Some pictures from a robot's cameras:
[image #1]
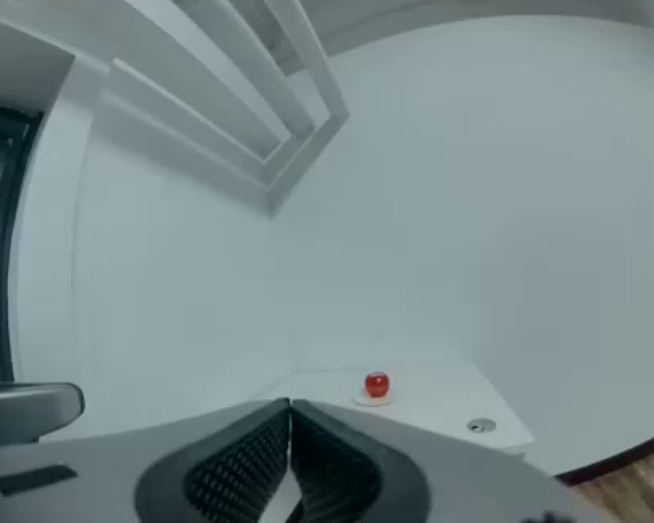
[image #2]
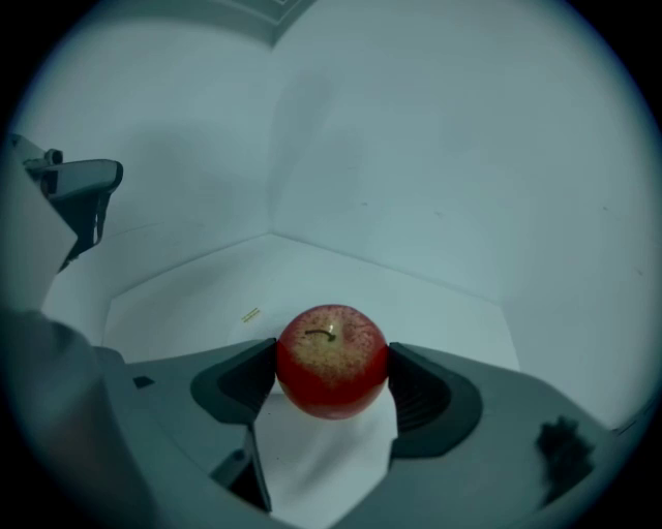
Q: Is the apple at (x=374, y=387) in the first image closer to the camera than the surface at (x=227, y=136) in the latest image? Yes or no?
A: No
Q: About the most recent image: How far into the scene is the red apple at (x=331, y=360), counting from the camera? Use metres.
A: 0.064 metres
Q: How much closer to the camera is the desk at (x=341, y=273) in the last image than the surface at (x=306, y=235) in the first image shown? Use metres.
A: 0.803 metres
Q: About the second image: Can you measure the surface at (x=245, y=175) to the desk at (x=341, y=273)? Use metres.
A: 0.489 metres
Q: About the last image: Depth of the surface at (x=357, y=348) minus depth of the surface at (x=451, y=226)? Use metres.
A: -0.212 metres
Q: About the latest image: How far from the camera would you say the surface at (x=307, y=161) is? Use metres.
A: 0.415 metres
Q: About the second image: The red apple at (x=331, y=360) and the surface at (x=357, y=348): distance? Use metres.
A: 0.013 metres
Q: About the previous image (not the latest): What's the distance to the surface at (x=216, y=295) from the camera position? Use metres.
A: 0.777 metres
